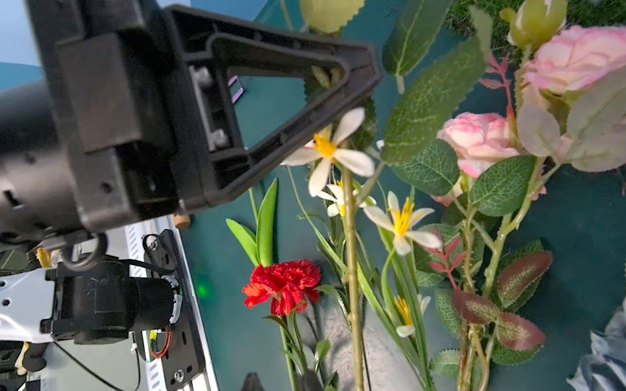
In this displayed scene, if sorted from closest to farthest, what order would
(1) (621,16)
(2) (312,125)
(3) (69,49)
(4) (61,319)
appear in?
(3) (69,49) < (2) (312,125) < (1) (621,16) < (4) (61,319)

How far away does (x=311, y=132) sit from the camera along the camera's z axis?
126 millimetres

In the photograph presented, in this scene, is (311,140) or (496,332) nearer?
(311,140)

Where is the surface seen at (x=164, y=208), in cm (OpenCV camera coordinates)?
(-5.1, 0.4, 10.4)

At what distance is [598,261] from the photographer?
216 millimetres

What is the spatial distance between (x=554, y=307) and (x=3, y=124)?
0.297 m

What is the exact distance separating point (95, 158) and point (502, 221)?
0.226 metres

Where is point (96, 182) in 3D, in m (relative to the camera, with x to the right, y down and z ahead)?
(-0.065, -0.004, 0.088)

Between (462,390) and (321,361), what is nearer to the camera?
(462,390)

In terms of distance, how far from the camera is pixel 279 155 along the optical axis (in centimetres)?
11.9

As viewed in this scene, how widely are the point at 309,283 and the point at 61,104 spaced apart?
22.2 cm

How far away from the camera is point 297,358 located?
286 mm

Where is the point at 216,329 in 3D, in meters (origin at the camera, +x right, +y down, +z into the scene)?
(-0.118, 0.151, 0.366)

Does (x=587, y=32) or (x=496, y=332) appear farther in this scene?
(x=496, y=332)

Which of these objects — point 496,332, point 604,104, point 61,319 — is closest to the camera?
point 604,104

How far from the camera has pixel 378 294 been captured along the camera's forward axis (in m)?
0.266

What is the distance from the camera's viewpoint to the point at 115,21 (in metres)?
0.089

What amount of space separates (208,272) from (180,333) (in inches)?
3.21

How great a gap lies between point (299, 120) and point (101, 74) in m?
0.068

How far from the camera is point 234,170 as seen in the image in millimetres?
115

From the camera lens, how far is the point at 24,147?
9.6cm

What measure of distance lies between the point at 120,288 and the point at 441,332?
309mm

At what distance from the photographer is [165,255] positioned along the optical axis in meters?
0.439
